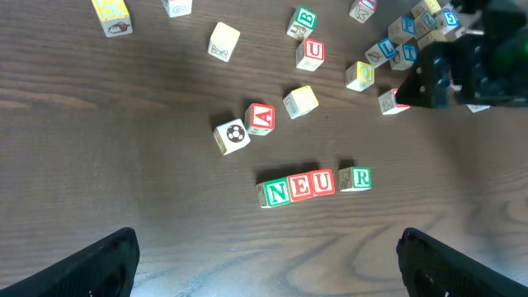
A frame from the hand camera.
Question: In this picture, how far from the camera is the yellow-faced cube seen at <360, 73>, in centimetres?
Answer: about 38.4 centimetres

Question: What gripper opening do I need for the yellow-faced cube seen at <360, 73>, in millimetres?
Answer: about 40 millimetres

